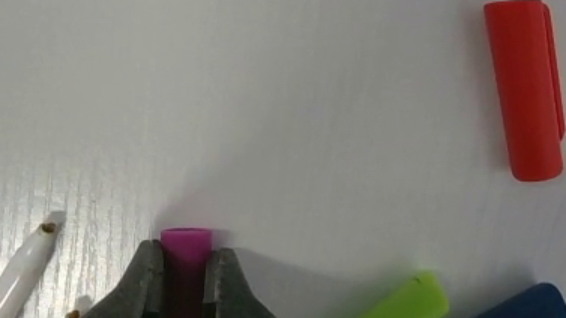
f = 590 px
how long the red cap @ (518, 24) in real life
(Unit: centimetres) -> 4.1 cm or so.
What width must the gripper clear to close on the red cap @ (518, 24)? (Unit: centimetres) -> I'd say 1.3 cm.
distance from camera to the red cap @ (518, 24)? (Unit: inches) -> 4.9 in, roughly.
